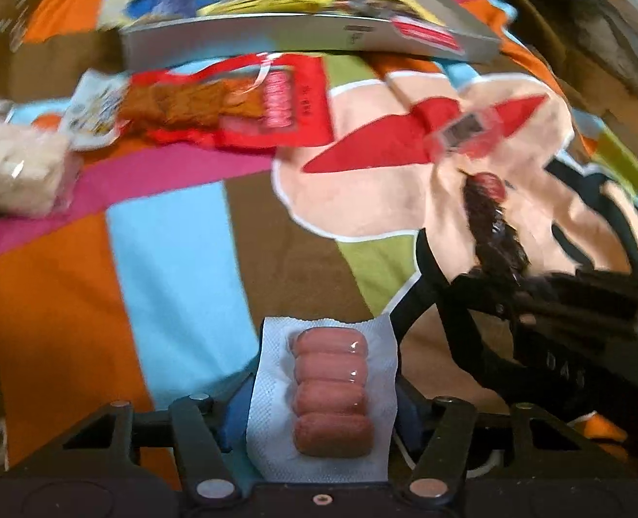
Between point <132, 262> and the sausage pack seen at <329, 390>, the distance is 105 millimetres.
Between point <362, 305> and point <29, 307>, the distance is 170 millimetres.
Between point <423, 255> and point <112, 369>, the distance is 184 millimetres.
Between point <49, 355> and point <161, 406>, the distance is 57 millimetres.
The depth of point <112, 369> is 132 millimetres.
